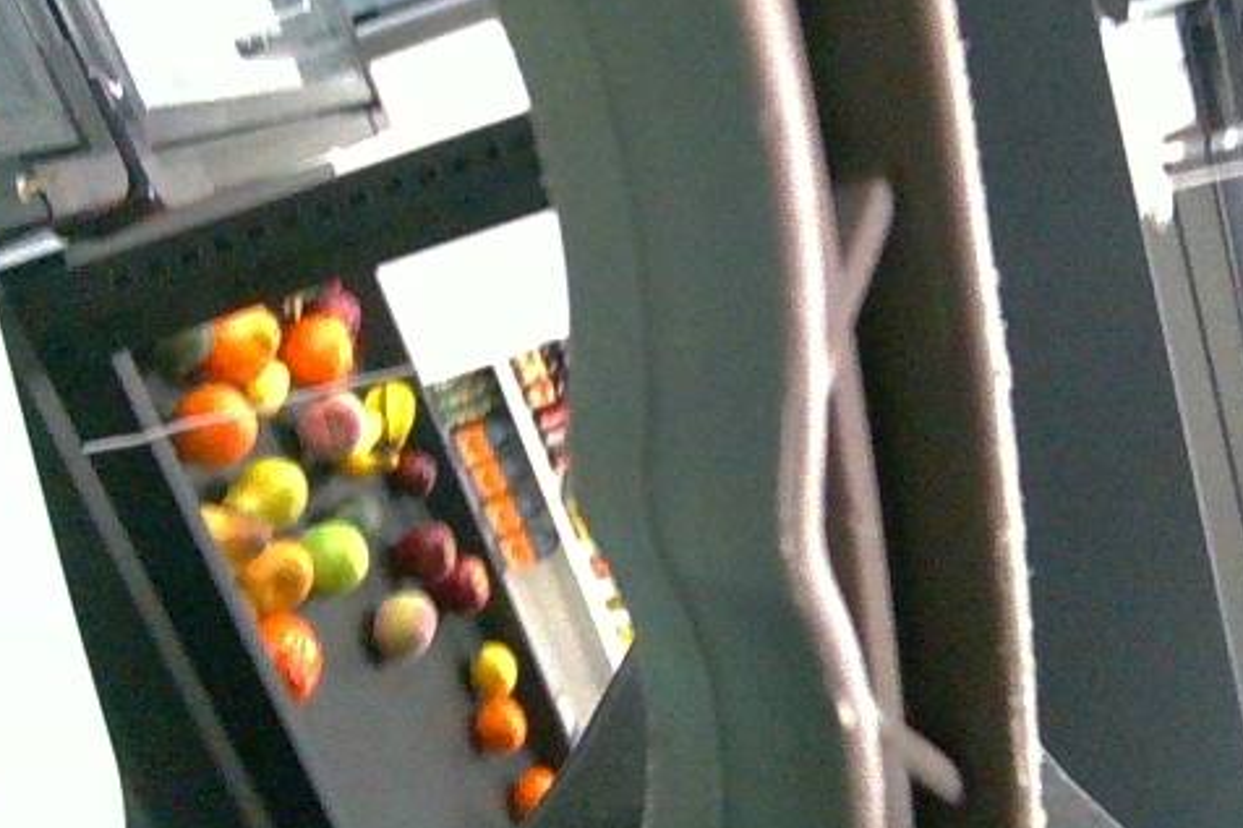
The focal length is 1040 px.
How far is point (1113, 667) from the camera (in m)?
0.076
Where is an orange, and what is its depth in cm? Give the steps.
Position in the image: (212, 445)
Opposite edges: (215, 382), (215, 466)
Span in the image = 466 − 382 = 84 px
Real span ≈ 8.1 cm
Distance = focal length × real span ÷ span in the image = 1040 × 8.1 ÷ 84 = 100.3 cm
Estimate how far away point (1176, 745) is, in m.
0.069
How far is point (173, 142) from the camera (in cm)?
84.1
